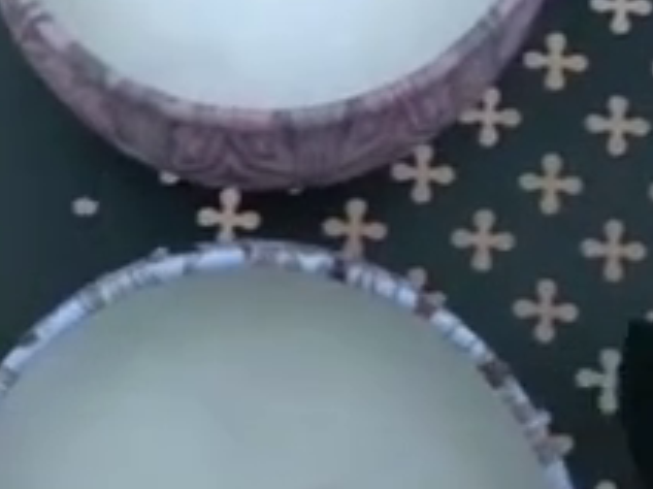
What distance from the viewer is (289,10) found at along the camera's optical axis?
0.327 feet

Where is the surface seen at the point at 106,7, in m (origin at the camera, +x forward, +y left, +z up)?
(0.099, 0.022, 0.024)

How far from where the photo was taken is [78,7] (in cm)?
9.9

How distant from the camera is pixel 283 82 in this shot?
0.324 ft

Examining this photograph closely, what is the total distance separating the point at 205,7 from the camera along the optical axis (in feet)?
0.326

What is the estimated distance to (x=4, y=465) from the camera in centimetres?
9.3

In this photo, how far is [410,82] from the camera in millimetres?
98

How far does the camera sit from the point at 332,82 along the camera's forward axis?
99 mm

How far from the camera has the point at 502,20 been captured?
0.099 meters

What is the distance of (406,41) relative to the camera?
0.100 m
